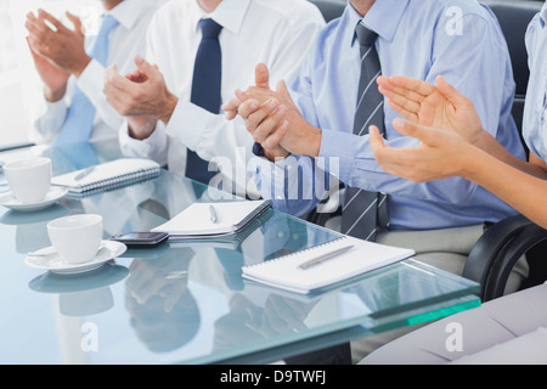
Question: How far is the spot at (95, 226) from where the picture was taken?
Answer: 61.0 in

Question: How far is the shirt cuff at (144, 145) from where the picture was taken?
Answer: 93.4 in

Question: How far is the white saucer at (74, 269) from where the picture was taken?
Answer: 60.5 in

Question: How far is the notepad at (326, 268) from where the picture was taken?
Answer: 58.4 in

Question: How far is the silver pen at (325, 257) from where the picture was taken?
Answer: 59.3 in

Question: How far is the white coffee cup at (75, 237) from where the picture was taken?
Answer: 60.3 in

